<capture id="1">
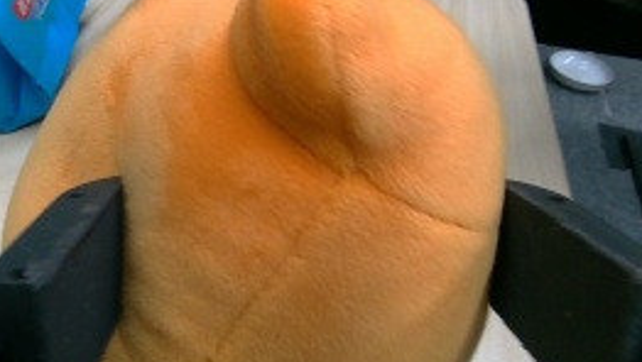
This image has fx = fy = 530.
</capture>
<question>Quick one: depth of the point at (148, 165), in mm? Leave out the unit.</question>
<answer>76</answer>
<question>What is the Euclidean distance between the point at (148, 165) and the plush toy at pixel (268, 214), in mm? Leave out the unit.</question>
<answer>20</answer>
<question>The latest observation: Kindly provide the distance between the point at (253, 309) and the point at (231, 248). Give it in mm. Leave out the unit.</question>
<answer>9</answer>
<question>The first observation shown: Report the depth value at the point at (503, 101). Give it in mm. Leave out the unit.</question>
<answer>301</answer>
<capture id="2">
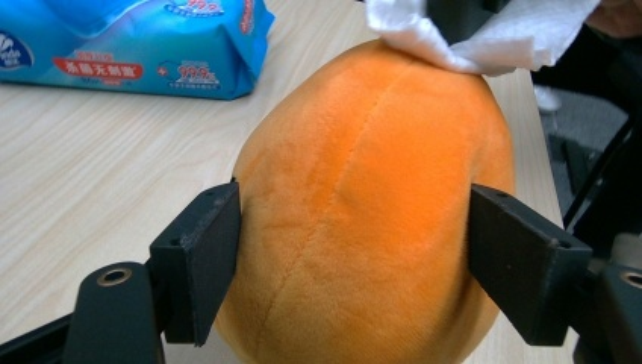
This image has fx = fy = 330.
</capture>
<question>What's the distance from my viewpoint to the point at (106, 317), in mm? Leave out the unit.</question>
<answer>51</answer>
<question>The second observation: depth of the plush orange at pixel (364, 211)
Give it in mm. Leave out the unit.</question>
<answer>78</answer>
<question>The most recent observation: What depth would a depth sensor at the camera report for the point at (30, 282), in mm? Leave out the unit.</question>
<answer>161</answer>
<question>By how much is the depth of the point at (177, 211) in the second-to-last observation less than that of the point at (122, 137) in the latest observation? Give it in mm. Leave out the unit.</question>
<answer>156</answer>
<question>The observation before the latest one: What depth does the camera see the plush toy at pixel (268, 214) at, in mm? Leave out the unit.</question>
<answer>71</answer>
